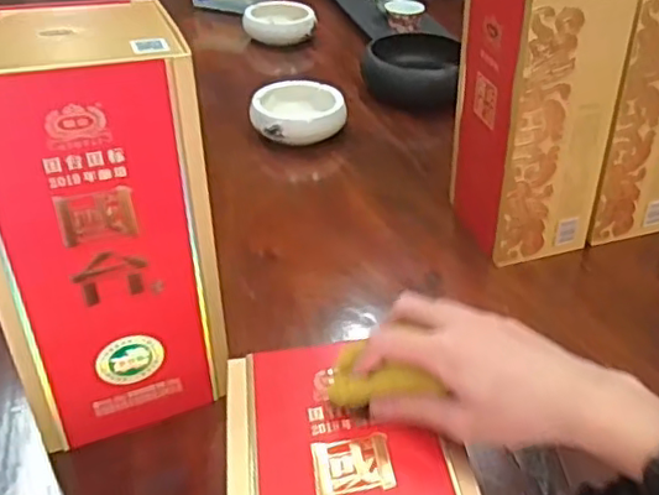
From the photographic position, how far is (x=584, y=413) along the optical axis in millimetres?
370

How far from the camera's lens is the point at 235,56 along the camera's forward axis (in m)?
1.32

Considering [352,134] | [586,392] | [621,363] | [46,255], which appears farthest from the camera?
[352,134]

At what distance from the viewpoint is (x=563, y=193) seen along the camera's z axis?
0.71 meters

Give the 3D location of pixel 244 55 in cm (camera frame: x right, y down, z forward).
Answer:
(-15.0, -35.9, 131.8)

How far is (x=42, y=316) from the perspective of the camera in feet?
1.71

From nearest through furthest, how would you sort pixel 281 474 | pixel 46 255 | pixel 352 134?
pixel 281 474 → pixel 46 255 → pixel 352 134

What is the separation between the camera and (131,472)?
582mm

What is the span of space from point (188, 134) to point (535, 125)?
34.0 cm

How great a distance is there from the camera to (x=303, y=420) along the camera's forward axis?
0.45 meters

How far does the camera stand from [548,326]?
2.267ft

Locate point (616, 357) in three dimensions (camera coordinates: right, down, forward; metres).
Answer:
(0.276, 0.106, 0.633)

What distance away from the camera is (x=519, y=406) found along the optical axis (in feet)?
1.25

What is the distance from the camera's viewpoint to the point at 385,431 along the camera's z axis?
43.7 centimetres

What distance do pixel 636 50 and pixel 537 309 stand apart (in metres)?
0.28

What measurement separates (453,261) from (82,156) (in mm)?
425

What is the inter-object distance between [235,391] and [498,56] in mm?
399

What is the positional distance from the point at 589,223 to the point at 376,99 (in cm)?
44.9

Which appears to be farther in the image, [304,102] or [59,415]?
[304,102]

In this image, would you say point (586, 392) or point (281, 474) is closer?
point (586, 392)

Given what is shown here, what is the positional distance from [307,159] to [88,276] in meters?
0.49

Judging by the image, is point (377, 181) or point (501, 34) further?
point (377, 181)

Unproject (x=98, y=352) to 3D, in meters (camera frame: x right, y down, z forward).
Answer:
(-0.161, 0.074, 0.556)
